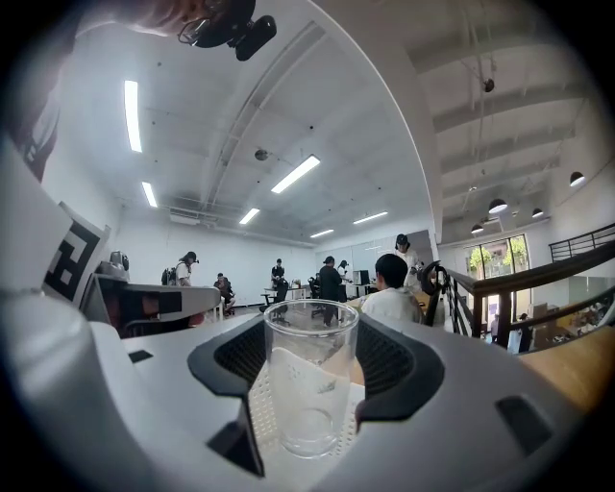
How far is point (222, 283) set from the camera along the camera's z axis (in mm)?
3928

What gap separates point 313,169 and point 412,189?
3.38m

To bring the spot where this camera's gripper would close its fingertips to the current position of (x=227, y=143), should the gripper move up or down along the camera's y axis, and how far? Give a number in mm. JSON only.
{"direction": "up", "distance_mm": 1817}

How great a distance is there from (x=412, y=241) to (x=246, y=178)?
18.027 feet

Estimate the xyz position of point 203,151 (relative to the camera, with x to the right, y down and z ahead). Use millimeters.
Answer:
(-2151, -1821, 2173)

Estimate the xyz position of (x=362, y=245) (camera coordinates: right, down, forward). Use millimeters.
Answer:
(2025, 72, 5680)

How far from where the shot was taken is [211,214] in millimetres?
4009

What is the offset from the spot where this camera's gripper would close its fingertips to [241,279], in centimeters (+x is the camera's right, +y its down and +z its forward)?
(-260.2, 125.3, 485.5)

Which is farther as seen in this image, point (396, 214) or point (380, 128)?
point (396, 214)

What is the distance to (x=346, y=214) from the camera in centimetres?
602.5

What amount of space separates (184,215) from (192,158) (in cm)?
224.4

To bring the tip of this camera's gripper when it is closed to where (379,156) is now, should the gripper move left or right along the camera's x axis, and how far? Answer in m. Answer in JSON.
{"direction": "right", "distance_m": 1.548}

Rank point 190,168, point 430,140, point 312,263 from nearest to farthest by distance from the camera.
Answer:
1. point 430,140
2. point 190,168
3. point 312,263

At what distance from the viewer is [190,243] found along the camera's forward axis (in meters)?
4.00

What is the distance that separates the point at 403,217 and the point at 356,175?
2.56 m

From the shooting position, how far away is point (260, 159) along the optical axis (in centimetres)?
190.8

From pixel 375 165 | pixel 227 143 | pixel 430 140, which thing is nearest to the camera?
pixel 430 140

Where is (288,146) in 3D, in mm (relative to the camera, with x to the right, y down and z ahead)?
(-485, -1987, 2625)

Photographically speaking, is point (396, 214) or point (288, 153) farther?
point (396, 214)

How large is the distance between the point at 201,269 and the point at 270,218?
3238mm

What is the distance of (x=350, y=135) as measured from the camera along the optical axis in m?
2.40

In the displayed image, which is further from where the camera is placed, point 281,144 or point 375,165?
point 375,165

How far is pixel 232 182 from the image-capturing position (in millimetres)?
3442

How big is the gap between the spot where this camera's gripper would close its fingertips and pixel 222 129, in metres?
3.00

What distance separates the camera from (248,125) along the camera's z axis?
5.965 feet

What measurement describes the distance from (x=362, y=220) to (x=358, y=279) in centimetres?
196.1

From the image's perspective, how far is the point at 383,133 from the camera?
2275 mm
